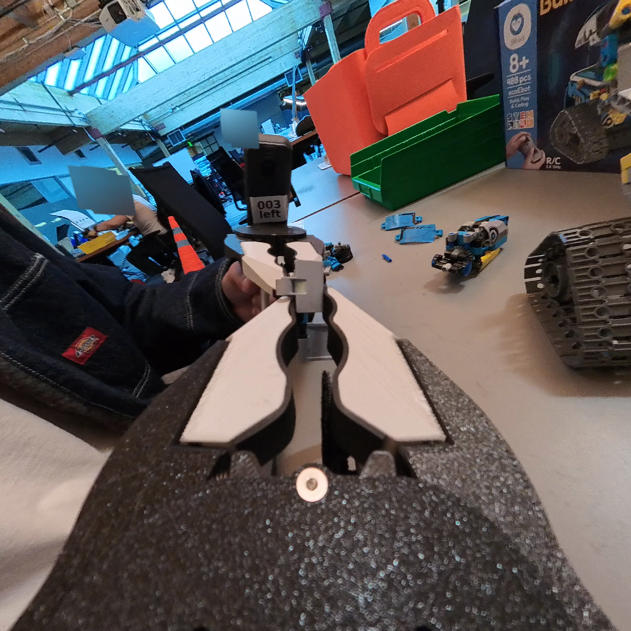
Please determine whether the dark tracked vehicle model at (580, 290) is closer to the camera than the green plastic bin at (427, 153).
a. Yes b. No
a. Yes
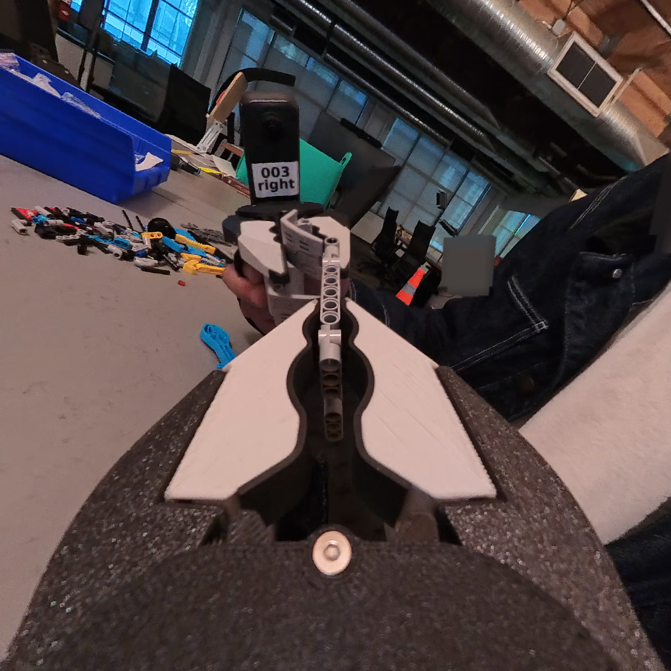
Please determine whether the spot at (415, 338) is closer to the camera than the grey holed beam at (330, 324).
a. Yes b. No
b. No
